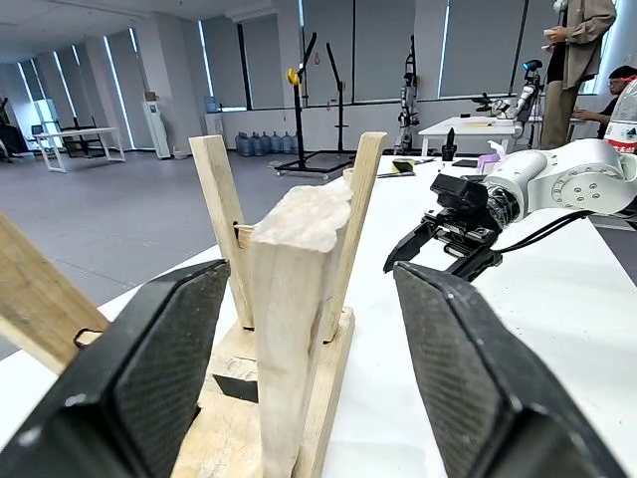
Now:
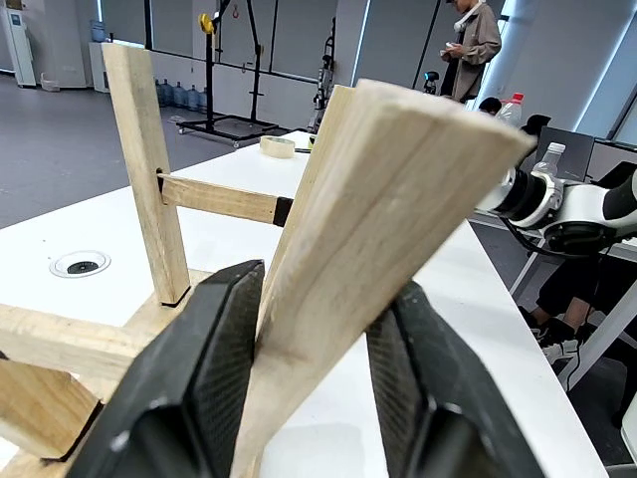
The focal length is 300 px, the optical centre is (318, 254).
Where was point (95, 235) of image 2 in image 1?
hidden
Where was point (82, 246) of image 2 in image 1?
hidden
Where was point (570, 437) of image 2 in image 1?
out of view
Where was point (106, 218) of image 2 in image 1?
hidden
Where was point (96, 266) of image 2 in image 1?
hidden
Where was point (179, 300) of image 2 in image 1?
hidden
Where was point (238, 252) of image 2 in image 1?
hidden
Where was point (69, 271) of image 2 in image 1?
hidden
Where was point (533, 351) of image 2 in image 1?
out of view
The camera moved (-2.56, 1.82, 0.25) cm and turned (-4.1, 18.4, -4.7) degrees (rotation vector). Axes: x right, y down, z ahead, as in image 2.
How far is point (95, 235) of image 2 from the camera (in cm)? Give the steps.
Match in image 1: hidden, so can't triangulate
Depth by eye: about 41.5 cm
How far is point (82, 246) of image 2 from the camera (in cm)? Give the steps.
Match in image 1: hidden, so can't triangulate
Depth by eye: about 38.8 cm
